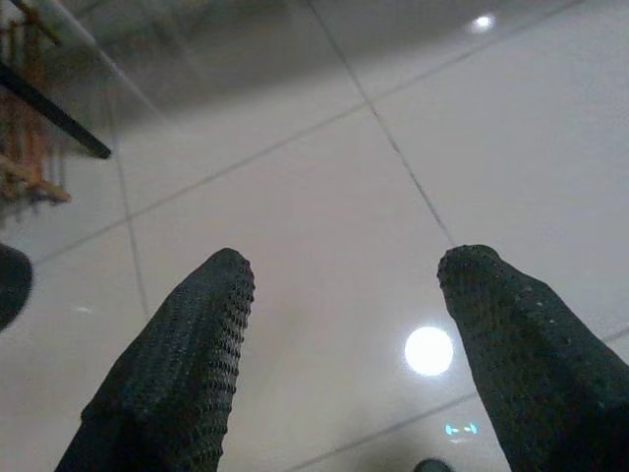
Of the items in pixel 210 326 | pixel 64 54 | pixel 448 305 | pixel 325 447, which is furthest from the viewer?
pixel 64 54

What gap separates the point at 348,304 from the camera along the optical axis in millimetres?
560

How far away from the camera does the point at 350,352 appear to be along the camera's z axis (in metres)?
0.534

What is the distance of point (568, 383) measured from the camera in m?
0.059

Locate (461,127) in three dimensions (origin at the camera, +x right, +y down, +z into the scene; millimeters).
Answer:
(221, -166, 616)

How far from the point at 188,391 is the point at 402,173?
584mm

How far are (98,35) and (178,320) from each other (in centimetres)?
106.5

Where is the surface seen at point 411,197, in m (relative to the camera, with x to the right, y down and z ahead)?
(0.139, -0.056, 0.596)

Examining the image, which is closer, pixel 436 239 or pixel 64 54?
pixel 436 239

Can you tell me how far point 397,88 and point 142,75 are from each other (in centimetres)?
53.4

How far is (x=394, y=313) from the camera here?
54.1 cm

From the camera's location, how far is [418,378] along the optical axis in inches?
19.86

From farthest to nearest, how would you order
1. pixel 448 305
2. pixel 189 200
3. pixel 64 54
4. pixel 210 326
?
pixel 64 54 → pixel 189 200 → pixel 448 305 → pixel 210 326

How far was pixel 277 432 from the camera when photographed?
515 mm

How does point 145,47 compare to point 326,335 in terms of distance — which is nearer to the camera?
point 326,335

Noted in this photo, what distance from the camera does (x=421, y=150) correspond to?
62.0 centimetres

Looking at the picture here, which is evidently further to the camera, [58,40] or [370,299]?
[58,40]

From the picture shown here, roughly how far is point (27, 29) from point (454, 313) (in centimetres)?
120.2

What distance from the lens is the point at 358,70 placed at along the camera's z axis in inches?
28.35

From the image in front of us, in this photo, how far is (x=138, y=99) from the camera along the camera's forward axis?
81.9 cm

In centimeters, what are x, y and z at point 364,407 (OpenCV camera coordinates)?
(5.8, 21.9, 50.7)

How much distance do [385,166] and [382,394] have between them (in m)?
0.332

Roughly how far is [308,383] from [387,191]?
0.299 metres
